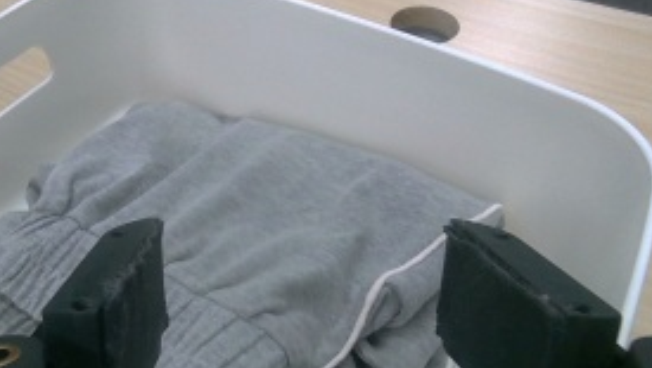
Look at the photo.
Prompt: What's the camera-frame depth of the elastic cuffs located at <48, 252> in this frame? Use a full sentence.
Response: The range from the camera to the elastic cuffs located at <48, 252> is 20.1 cm.

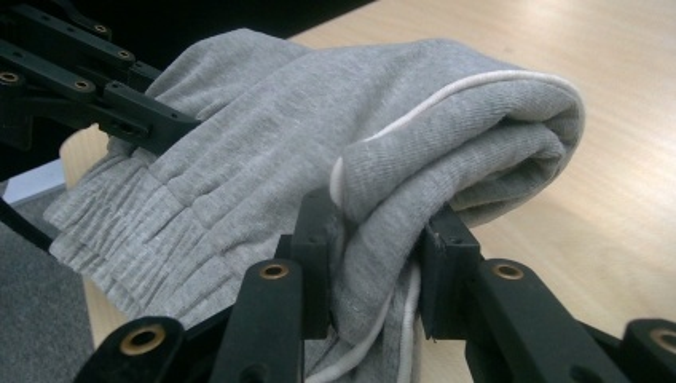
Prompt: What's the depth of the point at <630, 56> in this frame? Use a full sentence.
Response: The range from the camera to the point at <630, 56> is 29.7 cm.

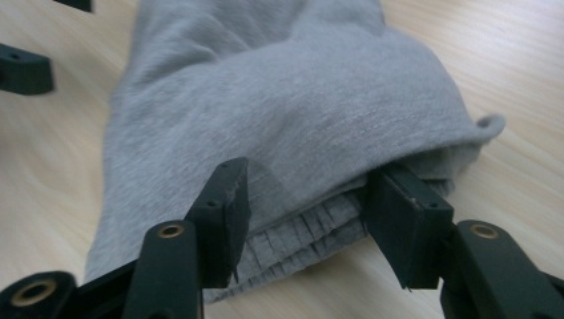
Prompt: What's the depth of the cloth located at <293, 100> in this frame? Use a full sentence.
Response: The range from the camera to the cloth located at <293, 100> is 13.2 cm.

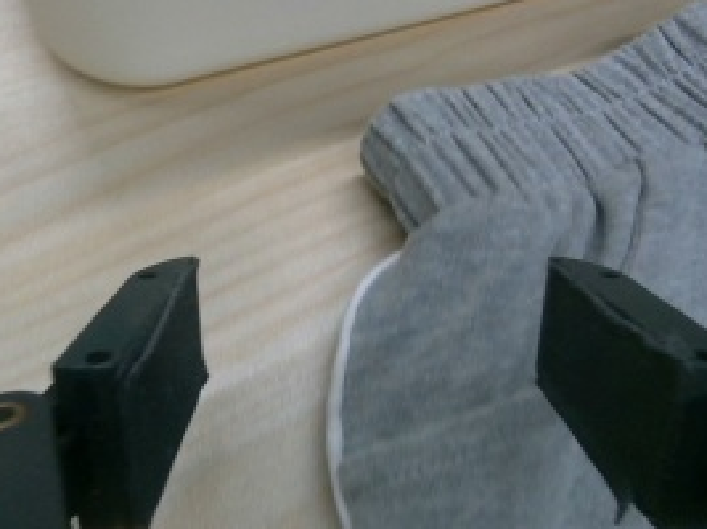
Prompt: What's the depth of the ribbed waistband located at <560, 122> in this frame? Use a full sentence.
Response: The range from the camera to the ribbed waistband located at <560, 122> is 18.1 cm.

